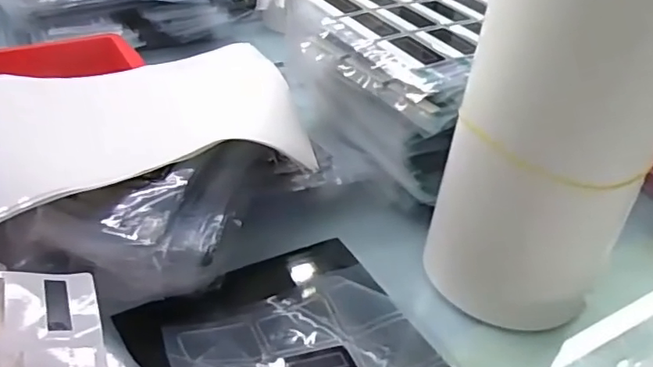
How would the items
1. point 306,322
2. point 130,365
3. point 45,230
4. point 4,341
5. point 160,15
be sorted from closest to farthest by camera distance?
point 4,341, point 130,365, point 45,230, point 306,322, point 160,15

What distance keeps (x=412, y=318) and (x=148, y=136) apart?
27.3cm

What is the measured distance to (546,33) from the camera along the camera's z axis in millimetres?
374

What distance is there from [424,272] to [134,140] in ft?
0.913

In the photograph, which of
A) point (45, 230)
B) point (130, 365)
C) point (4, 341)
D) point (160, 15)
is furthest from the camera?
point (160, 15)

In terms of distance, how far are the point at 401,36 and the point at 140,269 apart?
12.09 inches

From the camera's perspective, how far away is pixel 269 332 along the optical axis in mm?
470

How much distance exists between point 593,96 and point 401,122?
0.576 ft

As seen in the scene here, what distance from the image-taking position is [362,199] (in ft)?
1.945

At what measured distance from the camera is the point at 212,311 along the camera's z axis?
1.727 feet

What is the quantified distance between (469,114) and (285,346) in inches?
8.57

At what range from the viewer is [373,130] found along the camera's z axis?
1.868ft

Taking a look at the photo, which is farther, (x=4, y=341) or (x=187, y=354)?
(x=187, y=354)

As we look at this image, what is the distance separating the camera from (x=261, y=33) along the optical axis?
3.037 feet

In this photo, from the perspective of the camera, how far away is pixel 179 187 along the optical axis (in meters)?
0.413

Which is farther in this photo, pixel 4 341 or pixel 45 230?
pixel 45 230

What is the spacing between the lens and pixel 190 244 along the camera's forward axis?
1.383 feet

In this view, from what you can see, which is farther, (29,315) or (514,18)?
(514,18)

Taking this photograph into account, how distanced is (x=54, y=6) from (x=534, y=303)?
680 millimetres

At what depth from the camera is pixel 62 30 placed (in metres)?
0.755

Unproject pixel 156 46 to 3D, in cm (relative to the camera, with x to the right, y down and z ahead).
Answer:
(-24.7, -19.9, 84.0)

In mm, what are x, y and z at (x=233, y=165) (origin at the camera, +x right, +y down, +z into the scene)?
(-78, -15, 493)

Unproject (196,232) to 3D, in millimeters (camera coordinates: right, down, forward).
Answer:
(-95, 35, 428)
